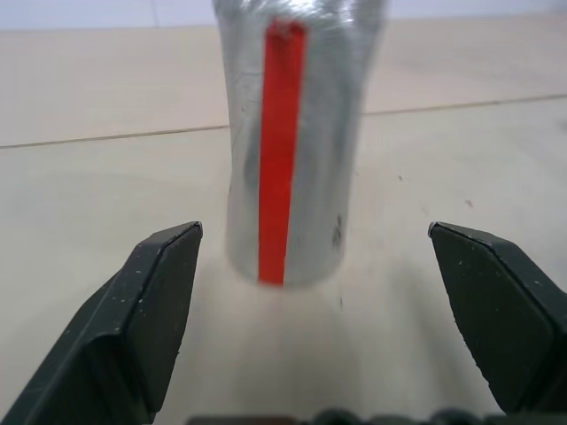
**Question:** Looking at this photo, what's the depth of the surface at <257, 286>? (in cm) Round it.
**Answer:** 14 cm.

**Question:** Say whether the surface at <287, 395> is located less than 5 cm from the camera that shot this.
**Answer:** No

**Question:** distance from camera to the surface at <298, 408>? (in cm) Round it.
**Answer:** The surface at <298, 408> sits about 10 cm away.

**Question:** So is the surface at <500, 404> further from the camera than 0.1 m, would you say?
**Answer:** No

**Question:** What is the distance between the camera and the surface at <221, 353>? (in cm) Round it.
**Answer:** It's about 11 cm away.

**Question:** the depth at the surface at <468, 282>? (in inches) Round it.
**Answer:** Close to 3 in.

